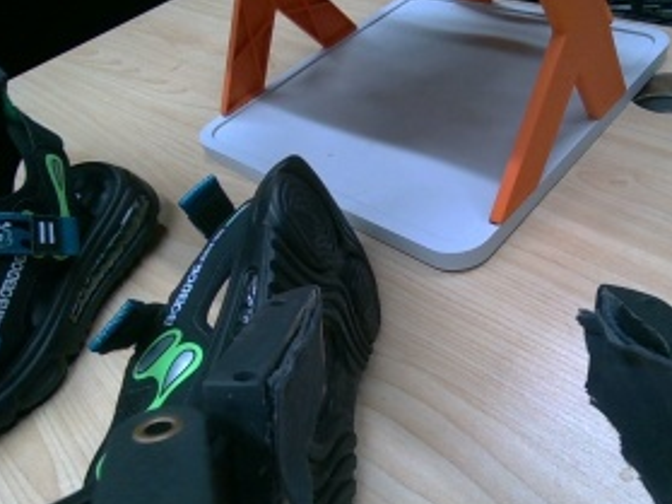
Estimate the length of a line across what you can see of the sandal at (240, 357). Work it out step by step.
Real size ~ 9.4 cm
Edges: (95, 338), (360, 374)
Size in the image = sqrt((360 - 95)**2 + (374 - 338)**2) = 267 px
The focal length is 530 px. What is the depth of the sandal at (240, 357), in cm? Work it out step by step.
Distance from the camera = focal length * real size / size in the image = 530 * 9.4 / 267 = 18.7 cm
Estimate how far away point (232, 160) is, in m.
0.350
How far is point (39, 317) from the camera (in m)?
0.254
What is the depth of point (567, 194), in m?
0.295
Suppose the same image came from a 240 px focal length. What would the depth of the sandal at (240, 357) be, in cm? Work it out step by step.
Distance from the camera = focal length * real size / size in the image = 240 * 9.4 / 267 = 8.4 cm
